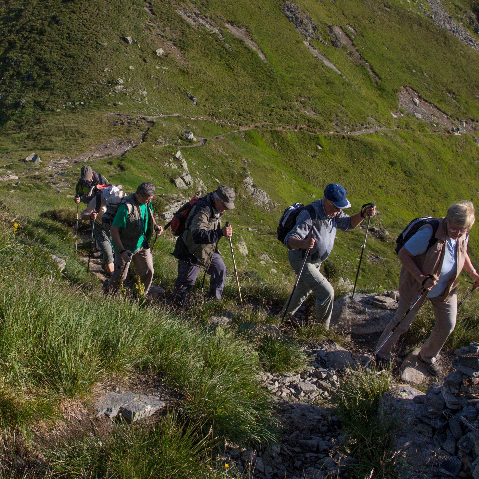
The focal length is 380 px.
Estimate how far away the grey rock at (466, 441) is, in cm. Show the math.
Edges: (469, 431), (469, 454)
Actual size ~ 19.8 cm
Size in the image = 454 - 431 = 23 px
Distance from the camera = focal length * actual size / size in the image = 380 * 19.8 / 23 = 327.1 cm
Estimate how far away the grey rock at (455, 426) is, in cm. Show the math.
Edges: (451, 418), (460, 437)
Actual size ~ 19.4 cm
Size in the image = sqrt((460 - 451)**2 + (437 - 418)**2) = 21 px
Distance from the camera = focal length * actual size / size in the image = 380 * 19.4 / 21 = 351.0 cm
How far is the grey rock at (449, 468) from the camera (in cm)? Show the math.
Edges: (437, 468), (460, 468)
Actual size ~ 19.6 cm
Size in the image = 460 - 437 = 23 px
Distance from the camera = focal length * actual size / size in the image = 380 * 19.6 / 23 = 323.8 cm
